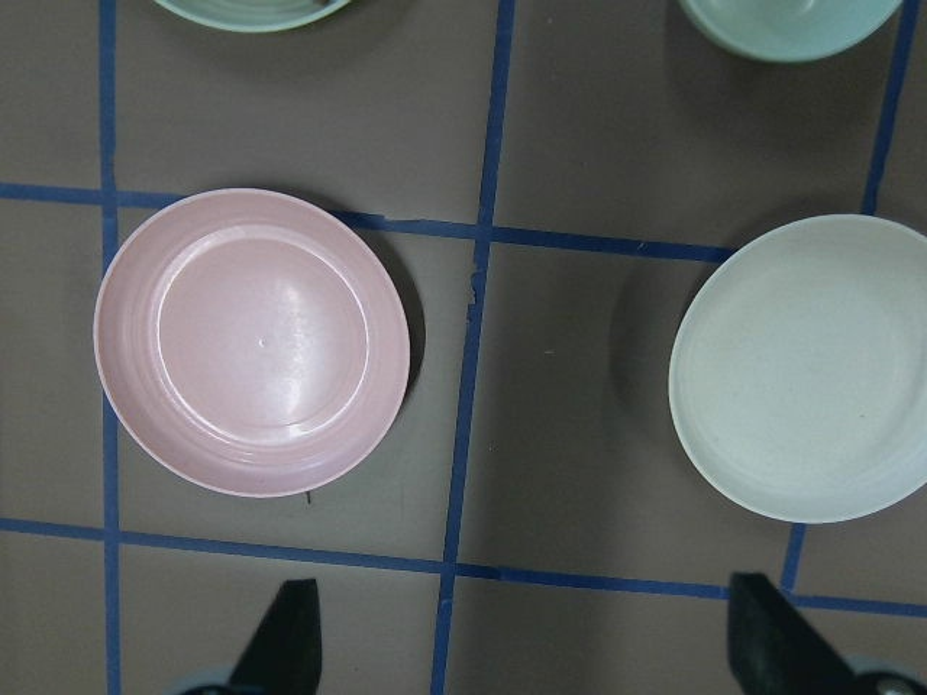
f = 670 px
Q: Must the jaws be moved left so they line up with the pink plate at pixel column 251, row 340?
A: yes
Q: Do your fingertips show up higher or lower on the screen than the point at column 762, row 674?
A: higher
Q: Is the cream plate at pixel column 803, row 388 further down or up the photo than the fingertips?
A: up
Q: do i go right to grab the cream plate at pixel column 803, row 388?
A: yes
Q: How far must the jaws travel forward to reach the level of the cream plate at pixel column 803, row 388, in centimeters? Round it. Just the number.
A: 29
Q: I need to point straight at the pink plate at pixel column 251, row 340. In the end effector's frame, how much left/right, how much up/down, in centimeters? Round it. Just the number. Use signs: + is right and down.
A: -16, -3
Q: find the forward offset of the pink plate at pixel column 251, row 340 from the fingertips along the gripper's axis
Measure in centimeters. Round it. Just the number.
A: 30
